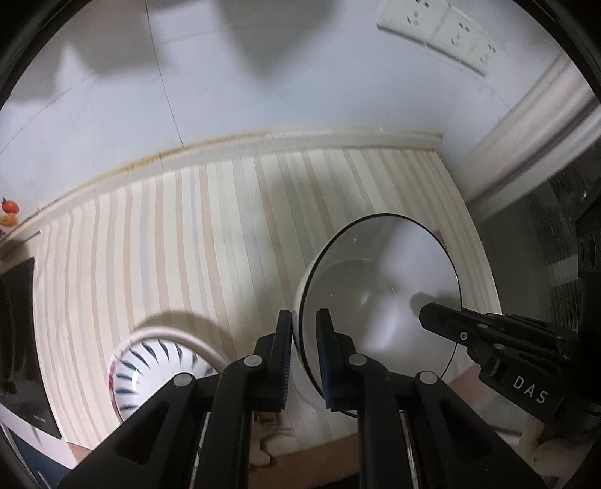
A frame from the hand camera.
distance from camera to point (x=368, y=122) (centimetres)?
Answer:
Roughly 34.7 centimeters.
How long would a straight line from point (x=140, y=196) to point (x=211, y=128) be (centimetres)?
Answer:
Roughly 15.7 centimeters.
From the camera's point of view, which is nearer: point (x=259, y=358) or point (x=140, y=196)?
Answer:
Point (x=259, y=358).
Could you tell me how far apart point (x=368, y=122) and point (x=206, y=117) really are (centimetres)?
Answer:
Roughly 26.8 centimeters.
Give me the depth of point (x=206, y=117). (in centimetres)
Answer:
Roughly 25.5 centimeters.
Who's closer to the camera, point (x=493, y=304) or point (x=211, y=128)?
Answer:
Point (x=211, y=128).
